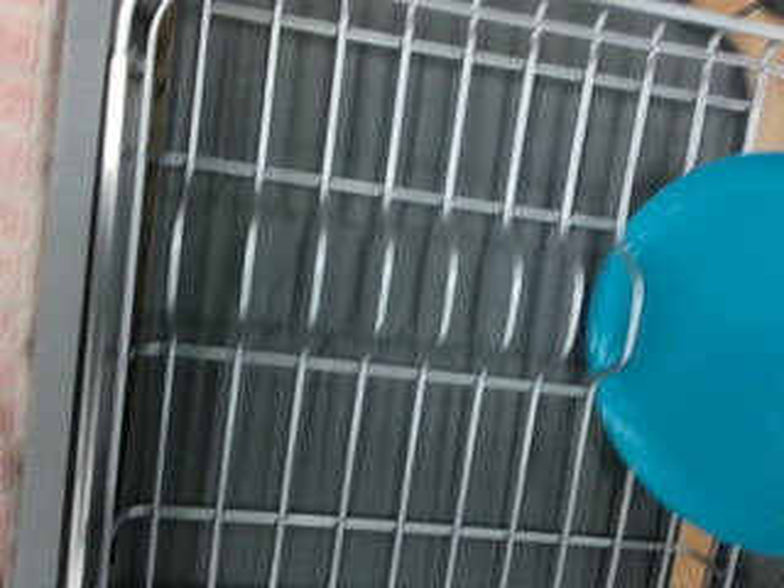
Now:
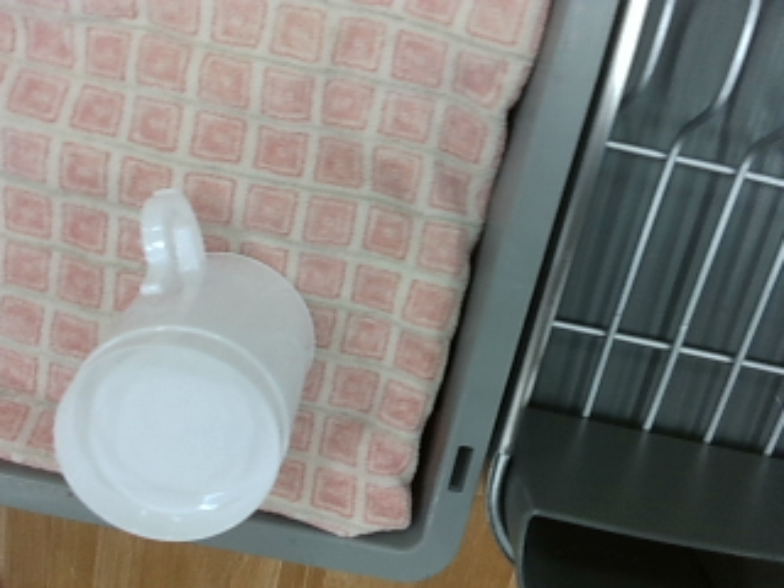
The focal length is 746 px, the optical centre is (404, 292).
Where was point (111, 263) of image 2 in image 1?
out of view
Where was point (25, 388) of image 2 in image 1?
out of view
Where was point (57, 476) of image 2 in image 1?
out of view
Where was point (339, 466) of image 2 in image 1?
out of view
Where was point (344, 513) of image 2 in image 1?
out of view
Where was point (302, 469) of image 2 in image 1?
out of view
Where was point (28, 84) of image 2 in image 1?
out of view
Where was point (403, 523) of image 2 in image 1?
out of view
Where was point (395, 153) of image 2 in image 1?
out of view
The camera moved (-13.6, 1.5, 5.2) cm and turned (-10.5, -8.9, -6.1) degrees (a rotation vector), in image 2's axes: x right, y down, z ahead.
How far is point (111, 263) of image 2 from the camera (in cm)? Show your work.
Match in image 1: out of view, so can't triangulate
Estimated depth ≈ 28.5 cm
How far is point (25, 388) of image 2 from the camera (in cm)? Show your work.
Match in image 1: out of view, so can't triangulate
Estimated depth ≈ 30.4 cm
